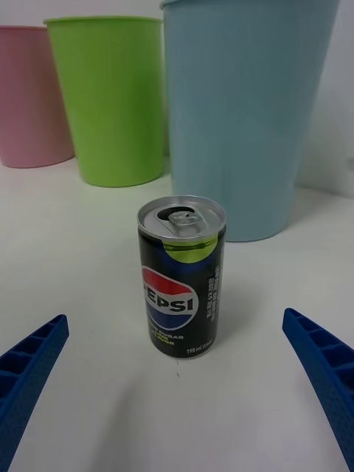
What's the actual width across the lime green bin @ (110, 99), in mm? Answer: Maybe 146 mm.
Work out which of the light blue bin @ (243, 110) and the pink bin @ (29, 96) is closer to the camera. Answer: The light blue bin, by the look of it.
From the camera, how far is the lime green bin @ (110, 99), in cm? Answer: 39.0 cm.
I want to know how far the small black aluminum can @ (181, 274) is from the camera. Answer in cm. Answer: The depth is 16.3 cm.
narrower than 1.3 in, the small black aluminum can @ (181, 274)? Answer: no
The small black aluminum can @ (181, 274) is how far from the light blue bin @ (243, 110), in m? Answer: I get 0.166 m.
